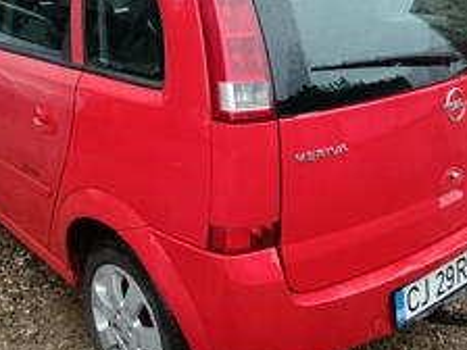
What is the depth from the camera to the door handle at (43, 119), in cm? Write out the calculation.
Opposite edges: (33, 112), (57, 126)
Physical size across the view ≈ 9.4 cm
Size in pixels = √((57 - 33)² + (126 - 112)²) = 28 px
Focal length ≈ 650 px
Distance = focal length × physical size / size in pixels = 650 × 9.4 / 28 = 218.2 cm
